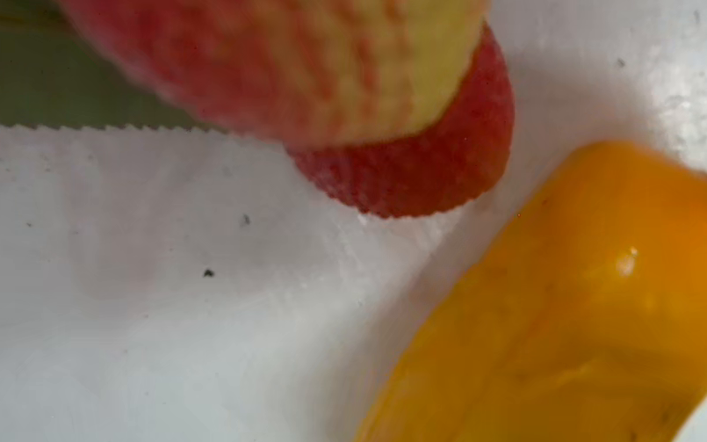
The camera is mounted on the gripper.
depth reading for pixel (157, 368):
0.155 m
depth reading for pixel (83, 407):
0.164 m
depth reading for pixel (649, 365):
0.085 m
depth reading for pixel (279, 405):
0.155 m
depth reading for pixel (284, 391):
0.153 m
